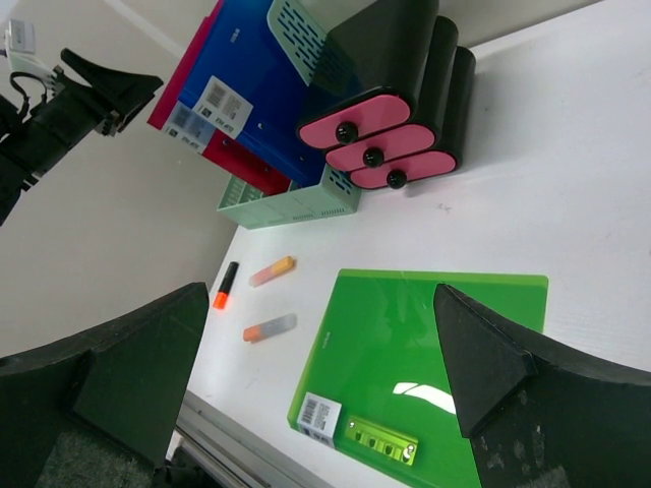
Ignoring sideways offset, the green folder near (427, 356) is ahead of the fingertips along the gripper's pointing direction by 120 millimeters.
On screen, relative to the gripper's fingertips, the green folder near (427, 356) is lower.
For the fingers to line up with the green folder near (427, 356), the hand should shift 116 millimeters to the right.
